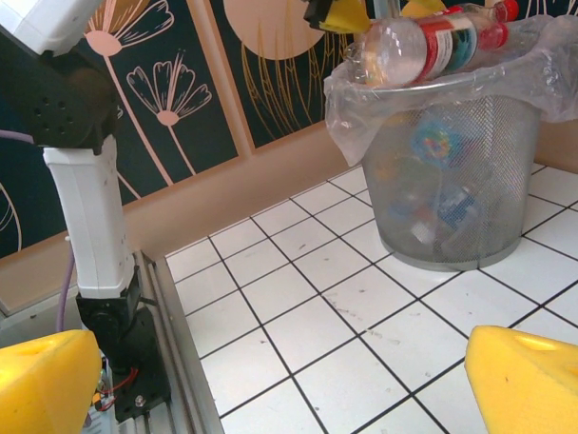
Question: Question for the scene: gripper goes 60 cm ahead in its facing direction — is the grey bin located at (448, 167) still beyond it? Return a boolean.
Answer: false

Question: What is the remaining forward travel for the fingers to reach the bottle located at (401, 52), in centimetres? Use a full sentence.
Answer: The approach depth from the fingertips to the bottle located at (401, 52) is about 37 cm.

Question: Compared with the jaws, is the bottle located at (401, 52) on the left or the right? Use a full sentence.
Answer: The side of the gripper that the bottle located at (401, 52) is on is the right.

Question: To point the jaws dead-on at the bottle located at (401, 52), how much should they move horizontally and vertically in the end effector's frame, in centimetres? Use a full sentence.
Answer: To line the gripper up with the bottle located at (401, 52) in its own frame, it should move 13 cm right and 4 cm up.

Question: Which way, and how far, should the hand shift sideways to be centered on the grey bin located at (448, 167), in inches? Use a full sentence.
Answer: To line the gripper up with the grey bin located at (448, 167), it needs to move 8 in right.

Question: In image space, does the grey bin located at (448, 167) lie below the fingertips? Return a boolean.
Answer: False.

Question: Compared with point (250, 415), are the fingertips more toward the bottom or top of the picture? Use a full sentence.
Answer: The fingertips are closer to the top edge than point (250, 415).

